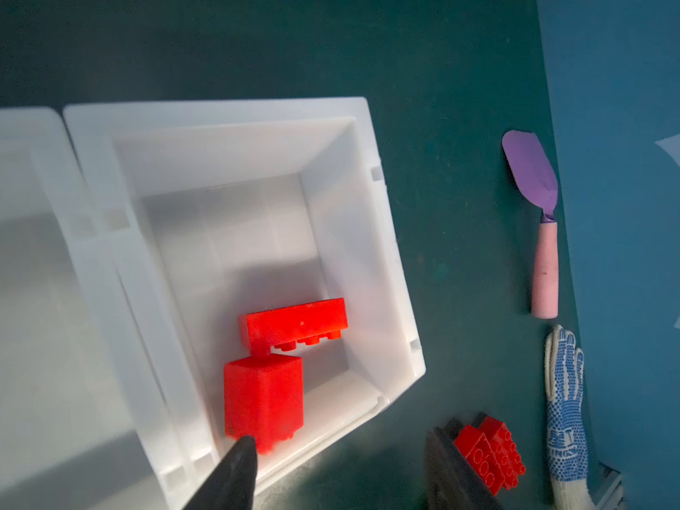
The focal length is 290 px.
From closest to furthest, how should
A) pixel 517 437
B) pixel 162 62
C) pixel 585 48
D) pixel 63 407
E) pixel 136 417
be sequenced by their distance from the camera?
pixel 136 417, pixel 63 407, pixel 162 62, pixel 517 437, pixel 585 48

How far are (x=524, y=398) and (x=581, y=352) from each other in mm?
182

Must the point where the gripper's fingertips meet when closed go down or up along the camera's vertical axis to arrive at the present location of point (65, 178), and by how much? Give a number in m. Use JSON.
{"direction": "up", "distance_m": 0.081}

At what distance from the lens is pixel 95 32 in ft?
0.53

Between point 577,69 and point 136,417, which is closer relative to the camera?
point 136,417

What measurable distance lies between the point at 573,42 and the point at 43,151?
0.52 metres

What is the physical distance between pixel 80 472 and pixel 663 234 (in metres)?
0.57

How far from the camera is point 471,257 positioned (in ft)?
0.96

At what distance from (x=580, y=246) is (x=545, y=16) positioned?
11.03 inches

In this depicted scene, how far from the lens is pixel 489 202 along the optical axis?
310 mm

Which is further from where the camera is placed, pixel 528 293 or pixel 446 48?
pixel 528 293

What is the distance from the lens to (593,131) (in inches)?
14.78

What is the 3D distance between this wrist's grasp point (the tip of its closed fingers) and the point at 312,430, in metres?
0.08

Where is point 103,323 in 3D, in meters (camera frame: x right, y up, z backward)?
(-0.078, -0.021, -0.092)

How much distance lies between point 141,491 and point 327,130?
0.21 m

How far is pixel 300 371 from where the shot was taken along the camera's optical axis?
0.16 m

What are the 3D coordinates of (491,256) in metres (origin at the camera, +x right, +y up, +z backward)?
(0.162, -0.003, -0.307)

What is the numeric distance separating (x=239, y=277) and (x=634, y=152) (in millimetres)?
463

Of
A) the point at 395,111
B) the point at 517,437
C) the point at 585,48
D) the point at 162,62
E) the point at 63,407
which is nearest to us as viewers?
the point at 63,407

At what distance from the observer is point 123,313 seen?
0.310 ft

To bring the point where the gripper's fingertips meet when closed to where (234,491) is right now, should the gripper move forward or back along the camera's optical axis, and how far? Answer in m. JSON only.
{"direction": "back", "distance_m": 0.025}

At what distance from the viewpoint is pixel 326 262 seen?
20.1cm

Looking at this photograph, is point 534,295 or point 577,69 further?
point 577,69

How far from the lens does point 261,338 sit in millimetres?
159

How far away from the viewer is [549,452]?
33.8cm

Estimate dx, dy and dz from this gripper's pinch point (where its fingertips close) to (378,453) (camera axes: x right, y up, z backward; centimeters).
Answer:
(3.4, -9.8, -14.0)

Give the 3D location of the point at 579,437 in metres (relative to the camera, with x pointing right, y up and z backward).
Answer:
(0.307, -0.219, -0.352)
